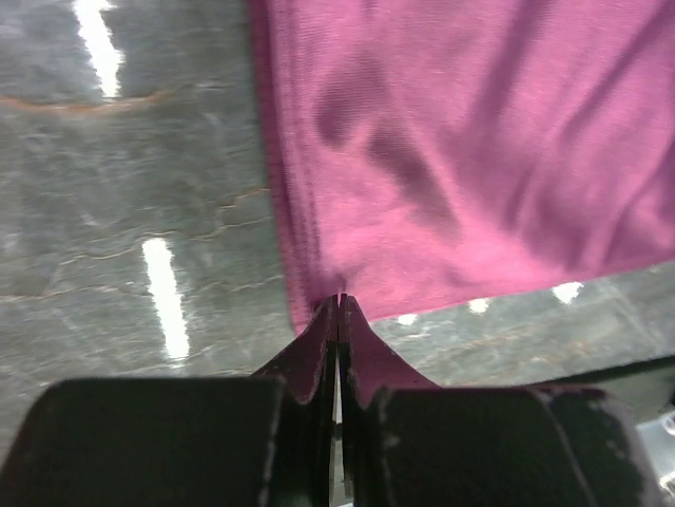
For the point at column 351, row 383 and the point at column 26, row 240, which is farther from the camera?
the point at column 26, row 240

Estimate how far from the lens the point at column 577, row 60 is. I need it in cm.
about 11.6 cm

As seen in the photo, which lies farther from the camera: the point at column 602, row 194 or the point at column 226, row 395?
the point at column 602, row 194

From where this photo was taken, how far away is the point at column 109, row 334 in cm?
about 14.0 cm

